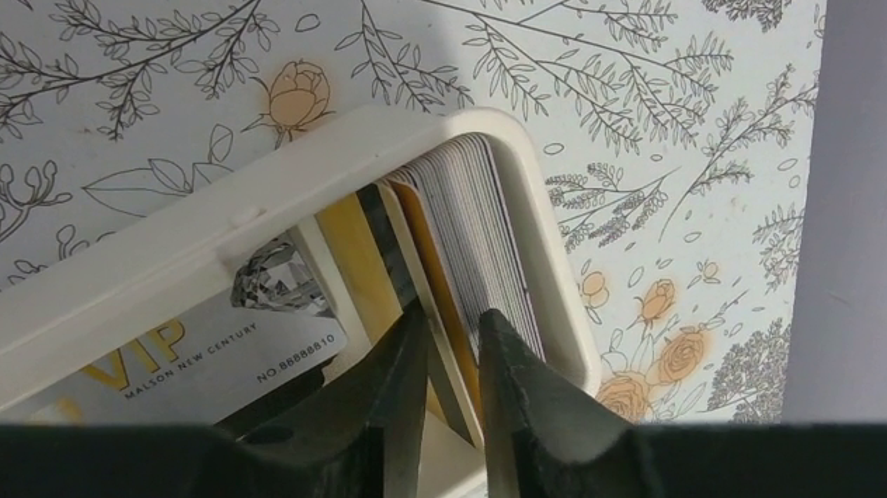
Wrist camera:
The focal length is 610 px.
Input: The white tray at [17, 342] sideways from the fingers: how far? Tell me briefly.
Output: Estimate: 0.080 metres to the left.
